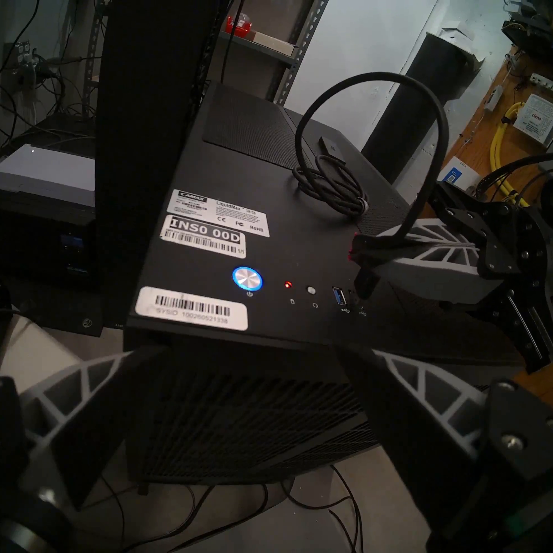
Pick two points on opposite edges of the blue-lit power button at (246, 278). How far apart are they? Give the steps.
Physical span ≈ 1.8 cm
Edges: (233, 271), (261, 286)
Span in the image = √((261 − 233)² + (286 − 271)²) = 32 px
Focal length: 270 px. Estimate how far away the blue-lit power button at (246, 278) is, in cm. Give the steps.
Distance = focal length × physical span ÷ span in the image = 270 × 1.8 ÷ 32 = 15.2 cm
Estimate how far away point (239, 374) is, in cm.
14.0
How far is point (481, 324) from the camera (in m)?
0.218
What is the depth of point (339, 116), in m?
1.597
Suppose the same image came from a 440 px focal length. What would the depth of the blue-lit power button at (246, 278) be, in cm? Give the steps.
Distance = focal length × physical span ÷ span in the image = 440 × 1.8 ÷ 32 = 24.8 cm
